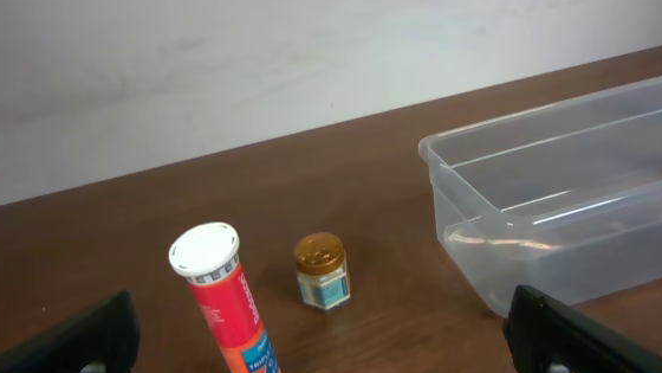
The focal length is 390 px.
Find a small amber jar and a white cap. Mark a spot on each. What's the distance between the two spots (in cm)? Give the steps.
Small amber jar: at (318, 252), depth ≈ 29.1 cm
White cap: at (205, 248), depth ≈ 17.7 cm
Gap across the image ≈ 5.6 cm
Depth gap = 29.1 - 17.7 = 11.4 cm
Straight-line distance = sqrt(gap across the image^2 + depth gap^2) = sqrt(5.6^2 + 11.4^2) = 12.7 cm
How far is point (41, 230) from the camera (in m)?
0.495
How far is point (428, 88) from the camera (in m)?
0.652
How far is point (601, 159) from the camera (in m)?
0.361
